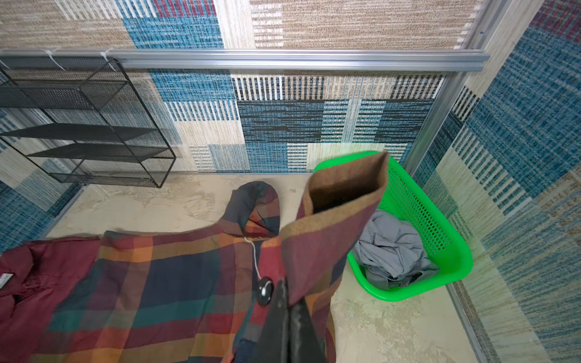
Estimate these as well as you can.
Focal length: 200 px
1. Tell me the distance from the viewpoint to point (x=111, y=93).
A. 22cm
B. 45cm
B. 45cm
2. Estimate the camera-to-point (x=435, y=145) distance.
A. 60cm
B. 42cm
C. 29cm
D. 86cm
A. 60cm
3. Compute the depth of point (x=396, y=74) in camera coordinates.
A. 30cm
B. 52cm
B. 52cm
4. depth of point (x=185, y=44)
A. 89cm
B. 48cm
B. 48cm
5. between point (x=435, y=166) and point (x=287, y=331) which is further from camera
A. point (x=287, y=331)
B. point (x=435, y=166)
B. point (x=435, y=166)
